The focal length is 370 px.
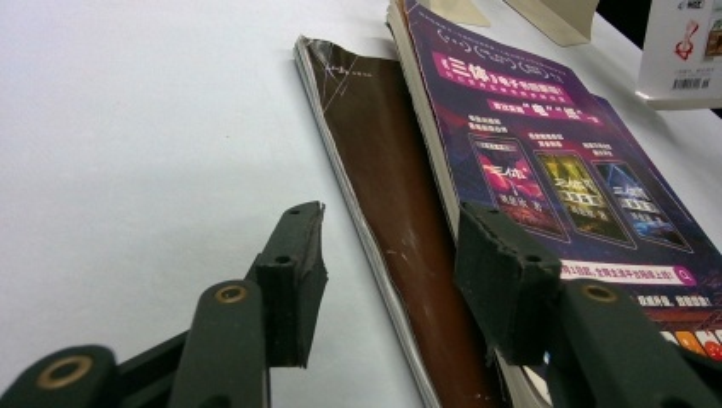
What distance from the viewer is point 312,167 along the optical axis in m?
0.180

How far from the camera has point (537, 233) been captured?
0.573ft

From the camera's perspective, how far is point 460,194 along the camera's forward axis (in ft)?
0.555

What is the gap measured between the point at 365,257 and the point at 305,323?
8.3cm

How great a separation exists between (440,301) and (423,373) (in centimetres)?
3.2

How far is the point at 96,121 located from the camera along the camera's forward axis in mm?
154

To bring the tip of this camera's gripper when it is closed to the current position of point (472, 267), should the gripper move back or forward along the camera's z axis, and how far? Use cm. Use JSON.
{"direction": "back", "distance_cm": 2.3}

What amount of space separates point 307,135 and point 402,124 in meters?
0.058

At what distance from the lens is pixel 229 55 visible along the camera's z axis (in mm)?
208

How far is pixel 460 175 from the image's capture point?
0.579 ft

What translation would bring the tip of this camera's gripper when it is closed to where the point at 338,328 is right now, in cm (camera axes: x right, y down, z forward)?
(-1.8, 3.9, 2.4)

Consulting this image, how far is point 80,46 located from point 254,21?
0.099 m

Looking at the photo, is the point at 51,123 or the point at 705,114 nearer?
the point at 51,123

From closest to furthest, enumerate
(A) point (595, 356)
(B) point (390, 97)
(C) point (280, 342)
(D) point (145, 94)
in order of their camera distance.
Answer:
(A) point (595, 356) < (C) point (280, 342) < (D) point (145, 94) < (B) point (390, 97)

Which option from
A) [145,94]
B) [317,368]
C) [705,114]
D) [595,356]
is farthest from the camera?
[705,114]

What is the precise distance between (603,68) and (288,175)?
42.0 cm

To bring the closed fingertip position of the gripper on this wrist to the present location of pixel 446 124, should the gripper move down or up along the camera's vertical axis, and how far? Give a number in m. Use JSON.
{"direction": "up", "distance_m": 0.049}

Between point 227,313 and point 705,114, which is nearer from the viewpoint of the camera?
point 227,313

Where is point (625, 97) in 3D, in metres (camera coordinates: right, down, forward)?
(0.281, -0.113, 0.389)

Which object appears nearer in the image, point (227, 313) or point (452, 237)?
point (227, 313)

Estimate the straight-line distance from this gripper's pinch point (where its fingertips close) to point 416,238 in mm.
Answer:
59

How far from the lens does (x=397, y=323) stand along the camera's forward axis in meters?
0.141

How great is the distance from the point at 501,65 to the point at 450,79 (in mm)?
73

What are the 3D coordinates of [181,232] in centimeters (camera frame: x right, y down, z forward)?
(-6.8, 1.1, 13.9)

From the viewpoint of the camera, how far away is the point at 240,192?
0.519ft

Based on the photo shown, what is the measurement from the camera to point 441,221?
181 millimetres

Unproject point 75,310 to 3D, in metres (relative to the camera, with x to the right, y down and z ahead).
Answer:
(-0.088, 0.033, 0.113)
